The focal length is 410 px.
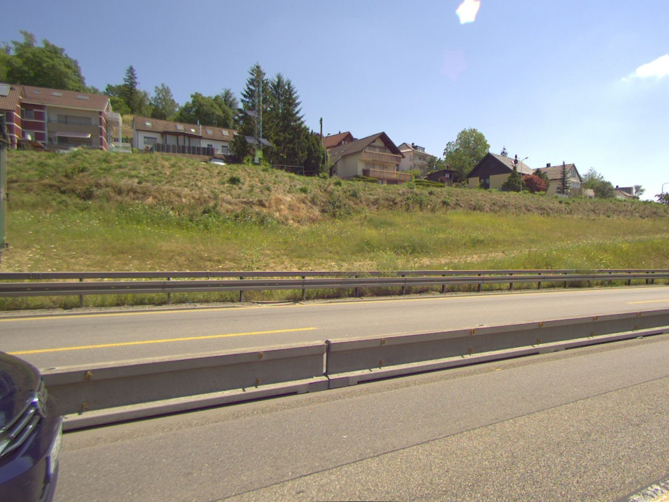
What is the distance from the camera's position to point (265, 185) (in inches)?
1482

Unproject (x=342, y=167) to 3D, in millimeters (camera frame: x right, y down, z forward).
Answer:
(1358, -13534, 70074)

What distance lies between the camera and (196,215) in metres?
30.0

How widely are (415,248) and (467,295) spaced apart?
46.6 feet

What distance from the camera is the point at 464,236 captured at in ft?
110

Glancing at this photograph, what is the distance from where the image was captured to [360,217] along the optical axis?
130 feet

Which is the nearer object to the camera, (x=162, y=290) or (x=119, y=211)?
(x=162, y=290)

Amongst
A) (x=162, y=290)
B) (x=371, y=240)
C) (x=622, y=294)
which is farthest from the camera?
(x=371, y=240)

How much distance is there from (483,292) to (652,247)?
30066 millimetres

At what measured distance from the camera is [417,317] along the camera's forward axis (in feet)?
31.6

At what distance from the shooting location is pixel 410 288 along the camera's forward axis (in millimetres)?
15515

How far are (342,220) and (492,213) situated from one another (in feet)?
72.1

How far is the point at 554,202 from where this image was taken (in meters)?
59.2

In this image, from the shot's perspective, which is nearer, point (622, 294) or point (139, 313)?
point (139, 313)

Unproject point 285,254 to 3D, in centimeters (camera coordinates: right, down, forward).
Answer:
(-273, 22, 2355)

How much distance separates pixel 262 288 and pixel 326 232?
674 inches

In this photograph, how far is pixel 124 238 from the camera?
2364 centimetres

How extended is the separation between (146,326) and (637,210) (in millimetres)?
79283

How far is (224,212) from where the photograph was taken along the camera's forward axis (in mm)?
31170

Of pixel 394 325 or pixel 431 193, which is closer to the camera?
pixel 394 325

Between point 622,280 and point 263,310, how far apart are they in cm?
2173

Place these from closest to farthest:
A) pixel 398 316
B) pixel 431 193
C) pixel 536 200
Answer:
pixel 398 316 < pixel 431 193 < pixel 536 200

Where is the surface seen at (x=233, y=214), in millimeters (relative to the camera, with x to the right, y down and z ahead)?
(-7597, -2645, 31751)
